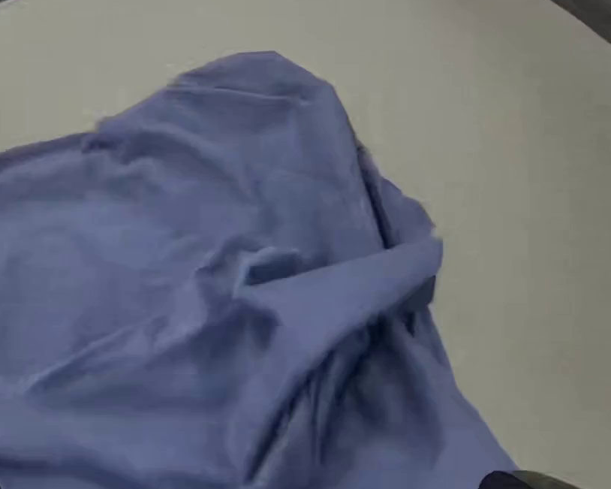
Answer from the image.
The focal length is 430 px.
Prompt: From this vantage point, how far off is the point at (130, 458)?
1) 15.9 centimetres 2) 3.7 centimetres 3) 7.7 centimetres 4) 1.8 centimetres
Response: 1)

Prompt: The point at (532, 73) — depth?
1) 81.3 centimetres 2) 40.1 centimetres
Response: 2)

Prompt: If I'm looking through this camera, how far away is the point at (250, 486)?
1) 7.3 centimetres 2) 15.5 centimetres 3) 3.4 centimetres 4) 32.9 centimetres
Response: 2)

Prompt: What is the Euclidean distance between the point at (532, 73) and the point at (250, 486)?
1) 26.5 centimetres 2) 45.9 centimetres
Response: 2)

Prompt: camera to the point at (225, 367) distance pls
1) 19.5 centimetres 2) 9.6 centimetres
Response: 1)

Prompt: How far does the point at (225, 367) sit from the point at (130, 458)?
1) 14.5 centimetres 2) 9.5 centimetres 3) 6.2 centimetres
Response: 3)

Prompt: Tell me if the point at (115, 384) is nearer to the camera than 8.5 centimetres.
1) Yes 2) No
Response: 2)

